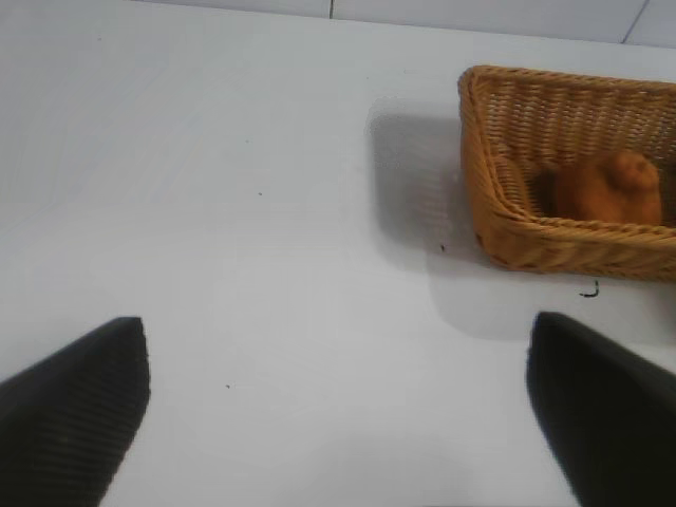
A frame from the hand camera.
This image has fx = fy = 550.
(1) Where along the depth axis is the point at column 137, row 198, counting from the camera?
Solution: 16.4in
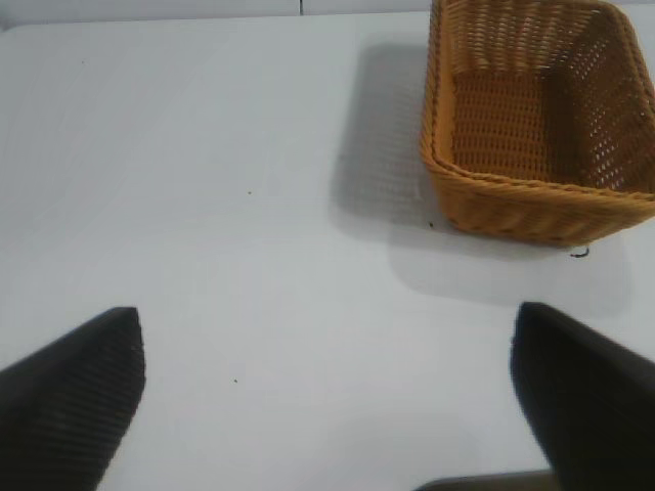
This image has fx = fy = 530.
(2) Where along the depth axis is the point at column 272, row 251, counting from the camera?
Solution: 15.5in
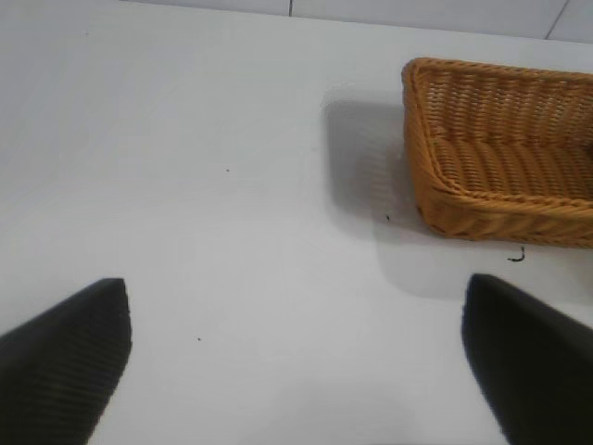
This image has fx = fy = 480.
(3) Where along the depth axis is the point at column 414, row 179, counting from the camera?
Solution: 15.3in
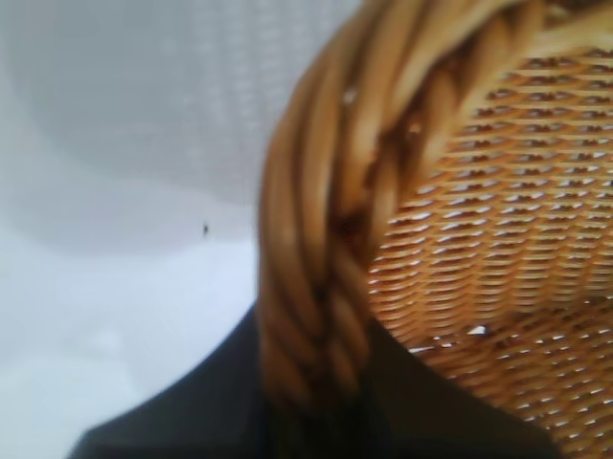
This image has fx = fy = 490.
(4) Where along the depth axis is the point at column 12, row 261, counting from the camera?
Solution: 6.9in
